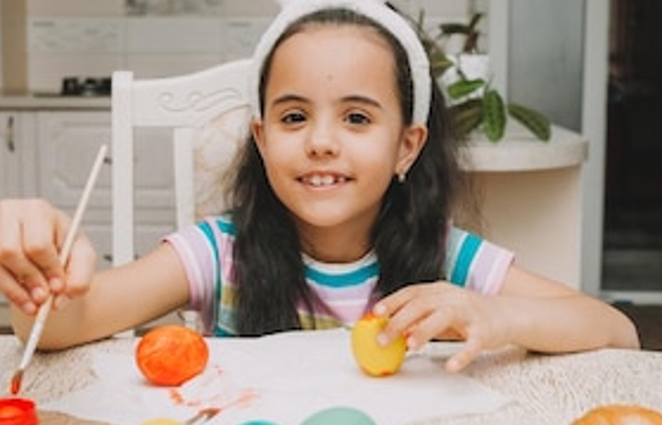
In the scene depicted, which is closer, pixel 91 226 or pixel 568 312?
pixel 568 312

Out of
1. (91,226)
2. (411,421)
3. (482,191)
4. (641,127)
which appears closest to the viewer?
(411,421)

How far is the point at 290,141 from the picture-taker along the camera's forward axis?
50.3 inches

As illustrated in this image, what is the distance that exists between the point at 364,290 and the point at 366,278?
16 millimetres

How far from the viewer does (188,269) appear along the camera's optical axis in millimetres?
1397

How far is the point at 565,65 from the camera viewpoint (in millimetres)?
4702

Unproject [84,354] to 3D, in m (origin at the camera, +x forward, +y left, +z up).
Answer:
(1.10, 0.25, -0.14)

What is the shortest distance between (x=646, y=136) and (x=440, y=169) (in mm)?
6965

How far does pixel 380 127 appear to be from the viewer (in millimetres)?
1304

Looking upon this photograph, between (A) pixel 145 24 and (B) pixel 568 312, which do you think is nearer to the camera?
(B) pixel 568 312

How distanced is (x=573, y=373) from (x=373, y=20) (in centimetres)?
50

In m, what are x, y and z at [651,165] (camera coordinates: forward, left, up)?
(8.08, -2.39, 0.35)

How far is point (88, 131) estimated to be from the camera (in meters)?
4.08

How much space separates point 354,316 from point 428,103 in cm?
30

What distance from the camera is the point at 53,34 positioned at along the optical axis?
15.1 ft

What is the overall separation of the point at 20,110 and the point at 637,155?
5305 millimetres

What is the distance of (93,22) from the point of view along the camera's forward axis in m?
4.59

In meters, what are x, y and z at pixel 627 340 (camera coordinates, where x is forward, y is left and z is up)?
(1.27, -0.35, -0.15)

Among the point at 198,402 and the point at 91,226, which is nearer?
the point at 198,402

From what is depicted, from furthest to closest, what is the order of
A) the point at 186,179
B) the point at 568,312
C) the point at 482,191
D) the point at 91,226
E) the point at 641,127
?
the point at 641,127
the point at 91,226
the point at 482,191
the point at 186,179
the point at 568,312

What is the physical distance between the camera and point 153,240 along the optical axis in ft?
13.6

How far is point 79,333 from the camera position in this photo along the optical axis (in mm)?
1148

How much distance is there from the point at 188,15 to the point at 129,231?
3.19 meters
